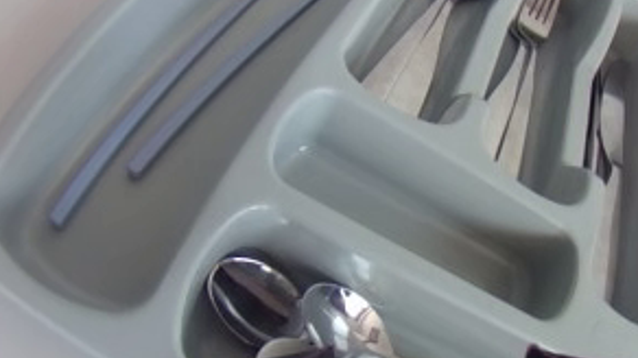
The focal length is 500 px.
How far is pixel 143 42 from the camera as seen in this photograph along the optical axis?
8.07 inches

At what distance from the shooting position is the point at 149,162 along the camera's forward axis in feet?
0.639

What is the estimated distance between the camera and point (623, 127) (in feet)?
0.952

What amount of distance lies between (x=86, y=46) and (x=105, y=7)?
20 mm

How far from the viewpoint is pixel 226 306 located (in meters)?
0.158

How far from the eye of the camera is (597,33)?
27.0 cm

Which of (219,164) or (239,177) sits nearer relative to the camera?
(239,177)

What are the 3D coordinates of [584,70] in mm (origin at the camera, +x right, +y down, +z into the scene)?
(159, -71, 270)

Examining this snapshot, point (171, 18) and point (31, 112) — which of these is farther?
point (171, 18)

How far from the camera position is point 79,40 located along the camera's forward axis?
168 millimetres

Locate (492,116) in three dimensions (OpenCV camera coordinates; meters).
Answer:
(0.092, -0.035, 0.256)

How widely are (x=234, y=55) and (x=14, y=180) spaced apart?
11.7cm

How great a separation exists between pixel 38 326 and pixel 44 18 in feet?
0.498

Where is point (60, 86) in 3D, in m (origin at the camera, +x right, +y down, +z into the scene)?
(-0.095, -0.035, 0.161)

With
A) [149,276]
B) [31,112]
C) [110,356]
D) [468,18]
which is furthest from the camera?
[468,18]

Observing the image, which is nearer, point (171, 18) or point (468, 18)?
point (171, 18)

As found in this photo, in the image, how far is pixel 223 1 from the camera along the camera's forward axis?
249 mm

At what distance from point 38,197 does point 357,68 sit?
0.152 metres

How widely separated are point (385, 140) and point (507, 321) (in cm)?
8.1

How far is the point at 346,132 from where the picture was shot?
19.0 centimetres

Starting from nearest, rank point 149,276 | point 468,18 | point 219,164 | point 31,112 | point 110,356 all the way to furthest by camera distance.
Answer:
1. point 110,356
2. point 31,112
3. point 149,276
4. point 219,164
5. point 468,18

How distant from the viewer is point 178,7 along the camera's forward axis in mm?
220

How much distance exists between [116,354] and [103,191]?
7.6 cm
